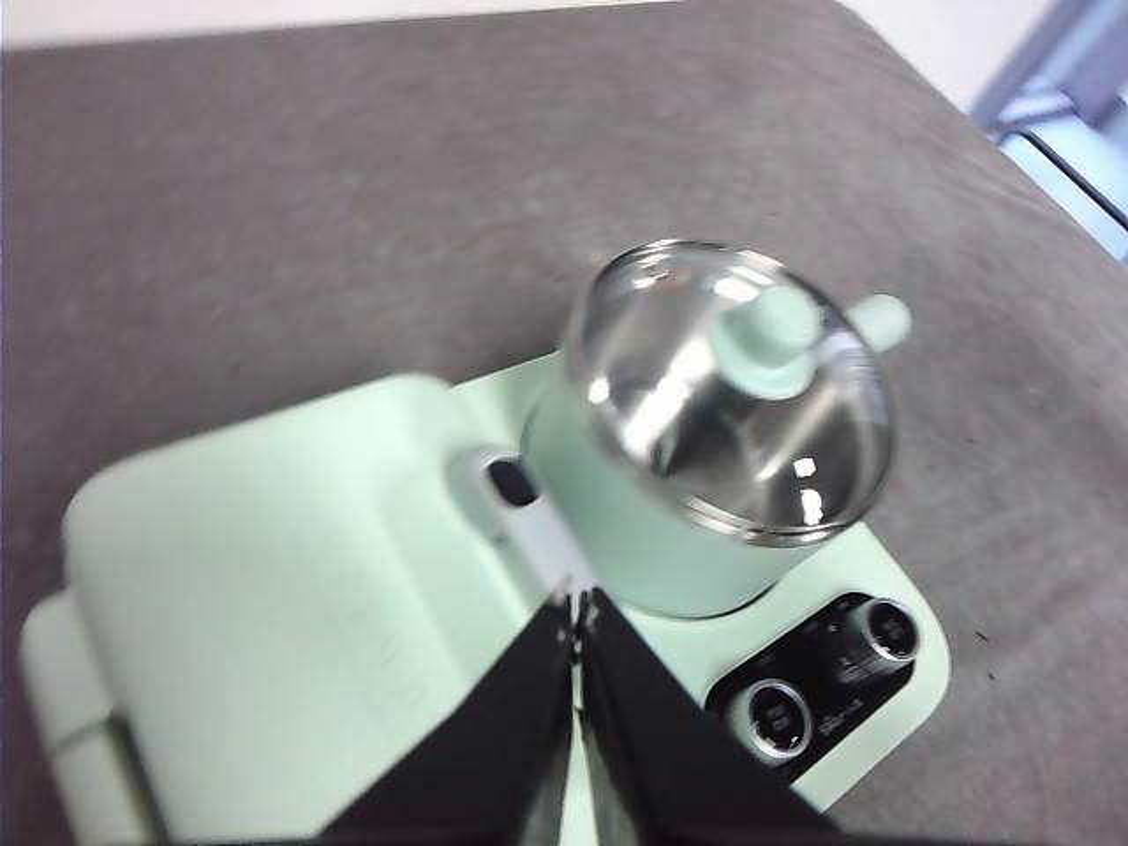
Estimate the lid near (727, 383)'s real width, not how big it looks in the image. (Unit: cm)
15.1 centimetres

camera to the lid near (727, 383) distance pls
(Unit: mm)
327 millimetres

